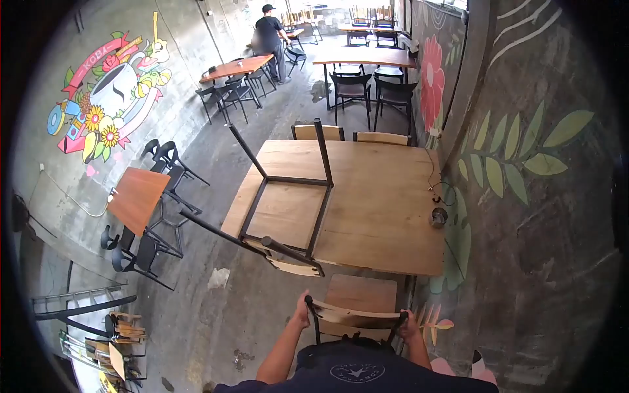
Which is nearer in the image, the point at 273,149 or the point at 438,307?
the point at 438,307

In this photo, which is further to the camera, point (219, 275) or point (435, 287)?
point (219, 275)

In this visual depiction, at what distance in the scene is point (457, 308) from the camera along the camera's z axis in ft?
1.911

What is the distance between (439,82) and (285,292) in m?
2.024

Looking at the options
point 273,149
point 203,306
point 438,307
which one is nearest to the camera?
point 438,307

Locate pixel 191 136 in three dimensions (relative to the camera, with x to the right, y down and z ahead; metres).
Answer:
(-2.304, -1.155, 2.948)

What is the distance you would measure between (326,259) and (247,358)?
1374 mm

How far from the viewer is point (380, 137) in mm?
1127

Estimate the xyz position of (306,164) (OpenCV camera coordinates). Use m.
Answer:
(-0.069, -0.194, 1.070)

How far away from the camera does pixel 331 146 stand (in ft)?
3.720

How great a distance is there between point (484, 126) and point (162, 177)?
7.706ft

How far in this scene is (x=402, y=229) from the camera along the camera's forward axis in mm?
806

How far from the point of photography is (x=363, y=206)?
2.941 ft

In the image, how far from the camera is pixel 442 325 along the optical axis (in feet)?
2.149

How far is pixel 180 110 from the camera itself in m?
2.529

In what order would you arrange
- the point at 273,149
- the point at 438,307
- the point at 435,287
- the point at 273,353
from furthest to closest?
the point at 273,149, the point at 435,287, the point at 438,307, the point at 273,353

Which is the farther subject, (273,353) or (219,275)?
(219,275)

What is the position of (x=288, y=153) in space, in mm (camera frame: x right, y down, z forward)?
(-188, -284, 1165)

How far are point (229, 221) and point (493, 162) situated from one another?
1223mm

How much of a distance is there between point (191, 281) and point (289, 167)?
162.6cm

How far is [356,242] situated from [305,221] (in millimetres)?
245

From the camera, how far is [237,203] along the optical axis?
3.469 ft

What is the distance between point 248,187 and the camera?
1086mm
